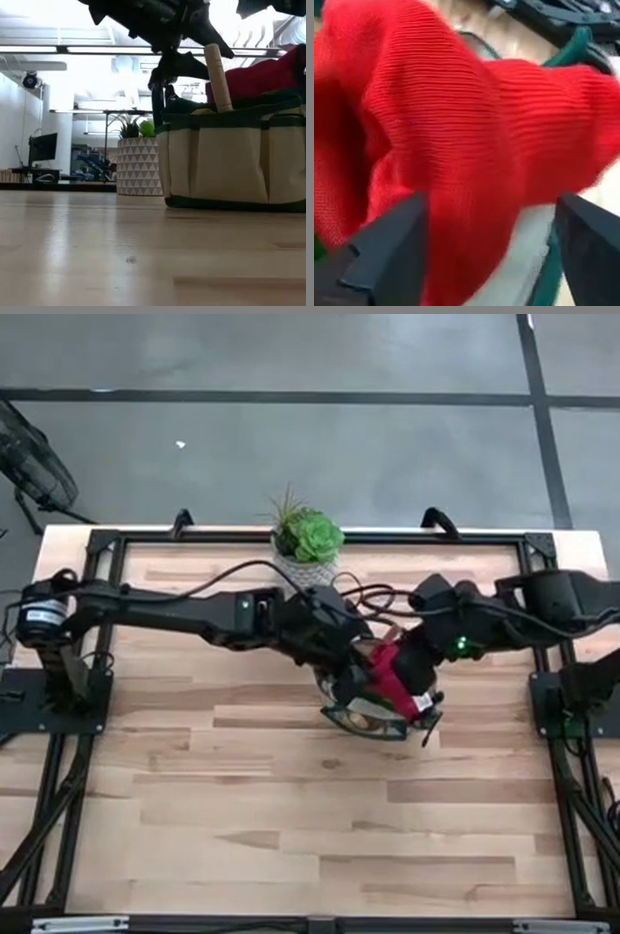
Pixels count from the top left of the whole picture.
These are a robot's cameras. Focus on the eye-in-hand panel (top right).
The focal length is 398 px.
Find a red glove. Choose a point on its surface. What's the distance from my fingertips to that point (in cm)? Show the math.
Where the fingertips would meet: at (492, 215), depth ~ 11.0 cm
Red glove: at (429, 156), depth ~ 10.7 cm
Ahead = object depth - fingertip depth = 10.7 - 11.0 = -0.3 cm
Right of the fingertips ~ -1.7 cm
Down from the fingertips ~ -1.7 cm
Total distance = sqrt(ahead**2 + right**2 + down**2) = sqrt((-0.3)**2 + (-1.7)**2 + (-1.7)**2) = 2.4 cm
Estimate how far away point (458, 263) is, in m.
0.11
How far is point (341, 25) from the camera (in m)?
0.11
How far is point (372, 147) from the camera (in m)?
0.11
